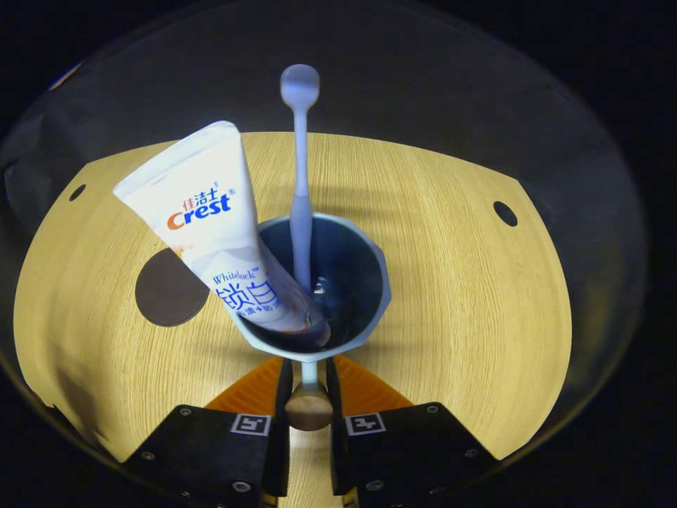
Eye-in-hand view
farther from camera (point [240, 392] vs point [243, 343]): point [243, 343]
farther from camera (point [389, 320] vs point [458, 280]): point [458, 280]
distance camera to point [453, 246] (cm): 23
